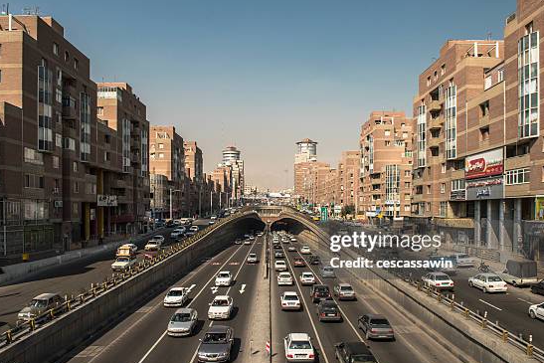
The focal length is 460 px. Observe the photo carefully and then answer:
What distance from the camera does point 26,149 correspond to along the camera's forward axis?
2300 inches

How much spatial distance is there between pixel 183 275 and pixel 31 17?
40.8 meters

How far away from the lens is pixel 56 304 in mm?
31254

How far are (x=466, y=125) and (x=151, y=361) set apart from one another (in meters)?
59.9

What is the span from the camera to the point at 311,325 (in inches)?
1361

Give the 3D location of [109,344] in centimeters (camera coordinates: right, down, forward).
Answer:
(-1039, 1045, 2932)

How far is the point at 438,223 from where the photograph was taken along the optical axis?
250 feet

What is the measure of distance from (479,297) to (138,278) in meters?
31.3

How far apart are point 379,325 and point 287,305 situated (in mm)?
10712

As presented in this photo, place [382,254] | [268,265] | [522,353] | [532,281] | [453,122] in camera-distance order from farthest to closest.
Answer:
[453,122]
[268,265]
[382,254]
[532,281]
[522,353]

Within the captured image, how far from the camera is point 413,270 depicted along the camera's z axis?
4318 centimetres

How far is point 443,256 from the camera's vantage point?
4877cm

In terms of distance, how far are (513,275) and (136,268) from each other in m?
37.3

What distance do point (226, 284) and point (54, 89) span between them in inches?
1532

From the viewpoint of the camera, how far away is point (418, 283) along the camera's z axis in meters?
38.7

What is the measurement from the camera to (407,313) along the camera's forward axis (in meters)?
37.7

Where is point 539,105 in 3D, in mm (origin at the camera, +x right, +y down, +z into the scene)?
(28625, -8088, 49860)

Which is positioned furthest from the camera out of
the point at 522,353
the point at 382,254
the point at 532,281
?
the point at 382,254

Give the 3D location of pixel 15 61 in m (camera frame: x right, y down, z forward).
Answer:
(-32.08, -15.04, 57.03)

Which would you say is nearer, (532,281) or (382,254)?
(532,281)

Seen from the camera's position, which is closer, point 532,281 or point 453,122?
point 532,281

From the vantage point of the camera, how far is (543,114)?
49.4 meters
